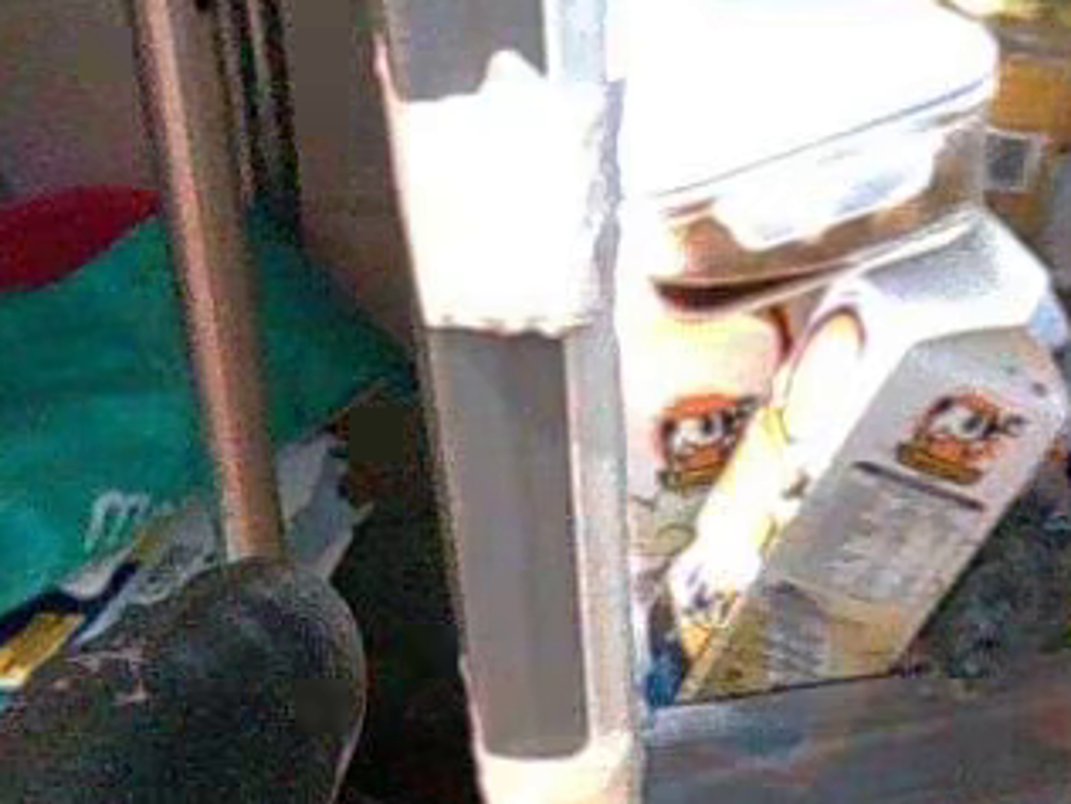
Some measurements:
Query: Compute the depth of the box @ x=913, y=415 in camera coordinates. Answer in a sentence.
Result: The estimated depth of the box @ x=913, y=415 from the camera is 17.6 inches.
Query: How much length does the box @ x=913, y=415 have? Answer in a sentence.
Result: Measured end to end, the box @ x=913, y=415 is approximately 7.1 inches.
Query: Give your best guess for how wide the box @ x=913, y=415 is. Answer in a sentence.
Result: Edge to edge, the box @ x=913, y=415 spans 3.6 inches.
